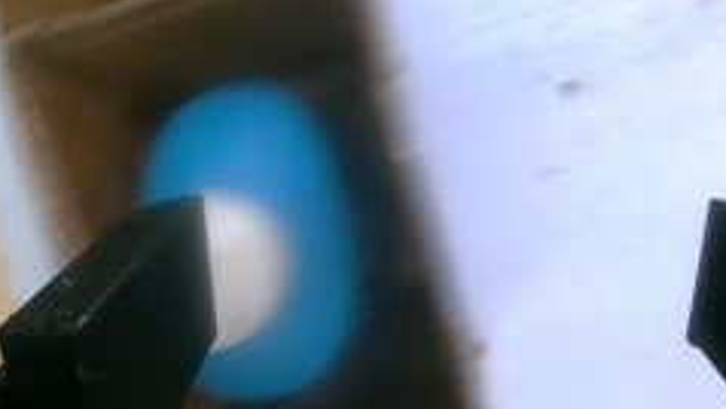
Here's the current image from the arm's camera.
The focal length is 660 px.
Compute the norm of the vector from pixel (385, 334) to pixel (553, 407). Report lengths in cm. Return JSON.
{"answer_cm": 8.9}
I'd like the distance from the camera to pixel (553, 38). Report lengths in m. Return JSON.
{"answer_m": 0.320}
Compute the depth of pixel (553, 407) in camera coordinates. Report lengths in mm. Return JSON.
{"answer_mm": 319}
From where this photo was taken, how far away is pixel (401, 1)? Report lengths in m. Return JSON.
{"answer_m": 0.329}
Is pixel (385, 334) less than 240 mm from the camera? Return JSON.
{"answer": false}
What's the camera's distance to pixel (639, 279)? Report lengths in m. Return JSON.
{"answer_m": 0.314}
